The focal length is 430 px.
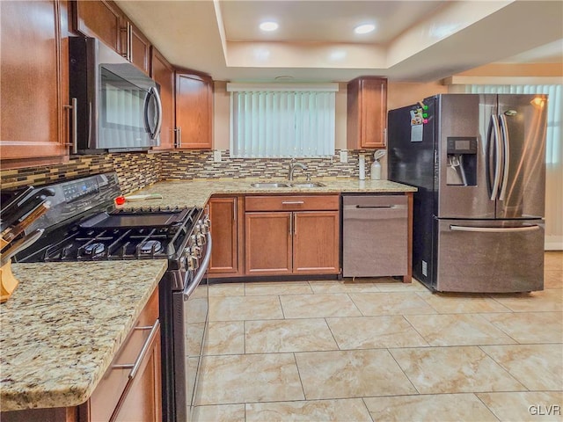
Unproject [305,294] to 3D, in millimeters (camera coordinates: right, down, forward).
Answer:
(200, 687, 3562)

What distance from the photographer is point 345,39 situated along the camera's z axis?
3.60 meters

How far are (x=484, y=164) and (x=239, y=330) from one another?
7.34 ft

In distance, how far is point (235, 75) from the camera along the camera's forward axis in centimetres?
395

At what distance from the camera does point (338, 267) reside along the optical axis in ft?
12.6

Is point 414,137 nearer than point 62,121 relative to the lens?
No

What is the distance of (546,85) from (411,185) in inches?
85.9

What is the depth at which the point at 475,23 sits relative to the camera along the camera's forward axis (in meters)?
2.49

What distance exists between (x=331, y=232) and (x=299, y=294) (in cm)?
64

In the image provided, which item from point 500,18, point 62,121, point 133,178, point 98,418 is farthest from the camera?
point 133,178

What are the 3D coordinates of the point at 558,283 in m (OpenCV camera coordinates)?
(2.46, 0.65, 3.84)

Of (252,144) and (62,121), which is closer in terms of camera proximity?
(62,121)

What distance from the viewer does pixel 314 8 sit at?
9.39 feet

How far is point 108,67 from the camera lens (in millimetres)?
1648

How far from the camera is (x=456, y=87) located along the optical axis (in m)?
4.54

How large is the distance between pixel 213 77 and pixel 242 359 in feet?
8.87

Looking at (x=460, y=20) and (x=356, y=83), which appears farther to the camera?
(x=356, y=83)

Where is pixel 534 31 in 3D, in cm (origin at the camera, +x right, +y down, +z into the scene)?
(156, -111, 267)

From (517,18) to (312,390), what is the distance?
2302 millimetres

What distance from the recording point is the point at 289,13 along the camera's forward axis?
9.74ft

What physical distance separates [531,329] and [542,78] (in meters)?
3.05

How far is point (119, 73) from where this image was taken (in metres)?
1.79

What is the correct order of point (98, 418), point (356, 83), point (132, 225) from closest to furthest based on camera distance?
1. point (98, 418)
2. point (132, 225)
3. point (356, 83)
